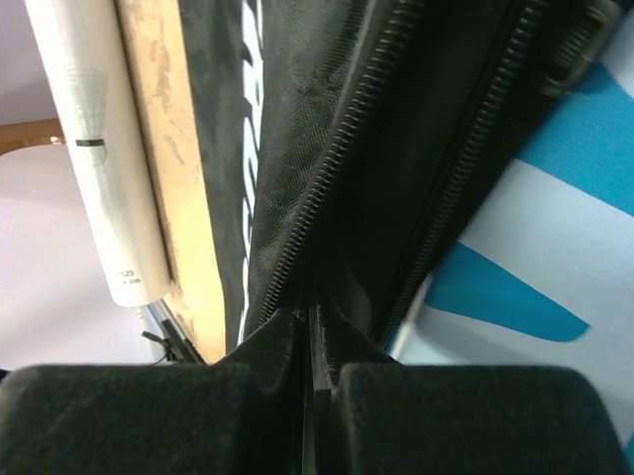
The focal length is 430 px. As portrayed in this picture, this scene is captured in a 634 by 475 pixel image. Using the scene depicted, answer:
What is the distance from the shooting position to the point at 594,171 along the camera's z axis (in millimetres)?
87

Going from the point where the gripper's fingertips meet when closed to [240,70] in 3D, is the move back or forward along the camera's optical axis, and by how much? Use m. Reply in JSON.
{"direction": "forward", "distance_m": 0.064}

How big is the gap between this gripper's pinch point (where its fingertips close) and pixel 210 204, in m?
0.18

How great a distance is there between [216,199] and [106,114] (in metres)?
0.17

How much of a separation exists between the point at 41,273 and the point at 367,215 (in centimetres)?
69.3

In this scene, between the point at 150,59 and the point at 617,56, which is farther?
the point at 150,59

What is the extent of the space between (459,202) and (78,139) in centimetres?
37.2

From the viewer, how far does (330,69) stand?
0.356ft

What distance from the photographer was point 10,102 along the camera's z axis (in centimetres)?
54.0

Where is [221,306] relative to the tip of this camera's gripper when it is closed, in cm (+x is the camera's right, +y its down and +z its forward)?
(-8.0, 4.2, 22.2)

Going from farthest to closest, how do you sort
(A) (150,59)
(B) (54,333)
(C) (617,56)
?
1. (B) (54,333)
2. (A) (150,59)
3. (C) (617,56)

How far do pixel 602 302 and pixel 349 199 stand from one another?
0.07m

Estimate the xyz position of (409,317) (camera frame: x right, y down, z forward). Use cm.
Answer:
(3.1, 2.7, 14.3)

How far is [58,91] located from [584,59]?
1.306 feet

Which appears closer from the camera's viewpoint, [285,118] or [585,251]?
[585,251]

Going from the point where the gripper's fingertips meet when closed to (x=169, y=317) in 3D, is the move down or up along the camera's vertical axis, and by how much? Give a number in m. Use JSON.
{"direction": "down", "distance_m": 0.089}

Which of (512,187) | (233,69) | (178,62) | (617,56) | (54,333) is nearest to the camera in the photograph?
(617,56)

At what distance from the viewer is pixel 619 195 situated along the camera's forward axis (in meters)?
0.09

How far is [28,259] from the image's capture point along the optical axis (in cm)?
63.4

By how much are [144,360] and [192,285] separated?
50.2cm

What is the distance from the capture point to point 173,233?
0.43m

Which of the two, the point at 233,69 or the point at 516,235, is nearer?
the point at 516,235

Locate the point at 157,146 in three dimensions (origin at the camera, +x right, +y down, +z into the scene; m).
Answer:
(-0.145, -0.082, 0.389)

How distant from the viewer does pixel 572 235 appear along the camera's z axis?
3.71 inches

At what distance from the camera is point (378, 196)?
0.12 metres

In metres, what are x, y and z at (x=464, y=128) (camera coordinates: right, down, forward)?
(0.033, -0.025, 0.097)

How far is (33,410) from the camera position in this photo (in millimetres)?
32
